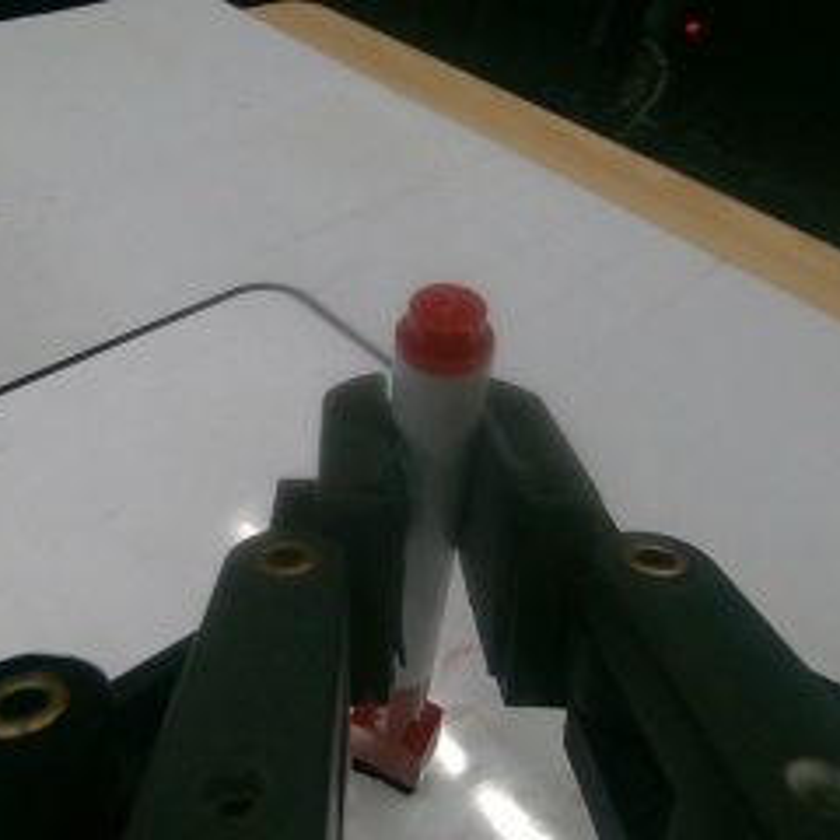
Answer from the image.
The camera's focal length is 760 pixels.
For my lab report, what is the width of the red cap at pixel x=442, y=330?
About 1.1 centimetres
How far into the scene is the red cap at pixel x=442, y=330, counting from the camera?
About 8.5 centimetres
